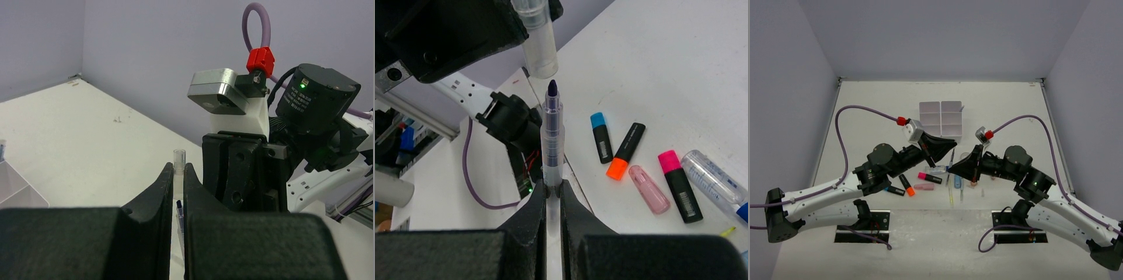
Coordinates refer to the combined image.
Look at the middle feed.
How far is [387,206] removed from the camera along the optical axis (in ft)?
7.258

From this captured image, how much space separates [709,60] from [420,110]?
0.713m

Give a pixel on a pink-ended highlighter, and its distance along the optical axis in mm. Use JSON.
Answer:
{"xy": [678, 185], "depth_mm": 353}

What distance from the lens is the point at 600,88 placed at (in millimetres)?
551

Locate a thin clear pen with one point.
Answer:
(552, 129)

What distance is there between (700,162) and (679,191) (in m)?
0.048

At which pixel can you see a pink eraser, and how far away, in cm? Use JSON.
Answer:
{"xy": [649, 189], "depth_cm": 37.5}

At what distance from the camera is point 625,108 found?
0.489 meters

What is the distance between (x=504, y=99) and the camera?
45.9cm

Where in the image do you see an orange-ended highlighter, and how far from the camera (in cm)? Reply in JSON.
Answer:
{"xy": [626, 151], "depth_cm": 42.6}

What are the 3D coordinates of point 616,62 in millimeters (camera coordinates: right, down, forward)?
(118, -166, 563)

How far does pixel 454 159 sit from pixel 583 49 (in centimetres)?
47.3

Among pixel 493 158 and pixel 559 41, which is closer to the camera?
pixel 493 158

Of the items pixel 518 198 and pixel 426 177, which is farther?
pixel 426 177

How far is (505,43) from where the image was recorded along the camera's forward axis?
72mm

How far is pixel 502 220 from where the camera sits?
0.525m

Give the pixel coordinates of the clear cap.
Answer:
[538, 33]

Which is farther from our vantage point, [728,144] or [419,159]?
[419,159]

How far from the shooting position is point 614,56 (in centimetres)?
57.7

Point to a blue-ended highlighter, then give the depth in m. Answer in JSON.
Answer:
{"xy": [602, 136], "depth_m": 0.467}

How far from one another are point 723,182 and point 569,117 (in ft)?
1.068

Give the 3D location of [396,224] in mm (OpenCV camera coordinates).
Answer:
(-507, 259, 768)

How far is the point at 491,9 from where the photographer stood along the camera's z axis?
0.067m
